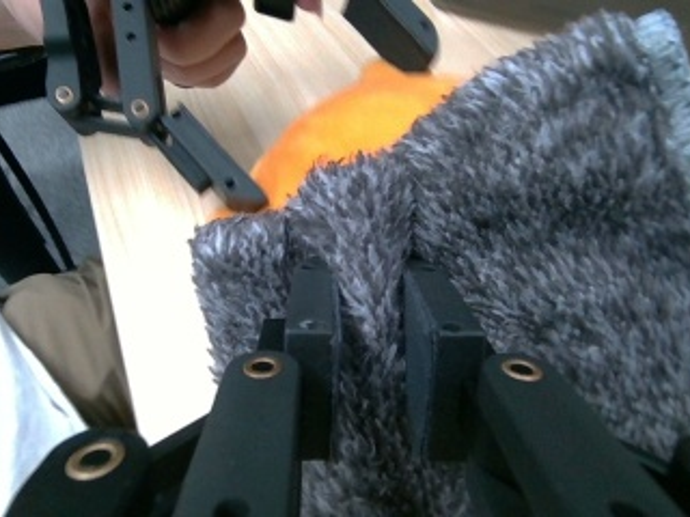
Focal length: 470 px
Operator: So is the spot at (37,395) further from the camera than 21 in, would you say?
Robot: no
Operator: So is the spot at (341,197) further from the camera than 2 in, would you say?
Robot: yes
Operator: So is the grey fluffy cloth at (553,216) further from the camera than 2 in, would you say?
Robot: yes
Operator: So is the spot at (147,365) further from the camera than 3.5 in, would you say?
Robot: yes
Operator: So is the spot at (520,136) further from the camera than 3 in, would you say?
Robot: yes
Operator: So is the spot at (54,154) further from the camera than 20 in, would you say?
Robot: yes
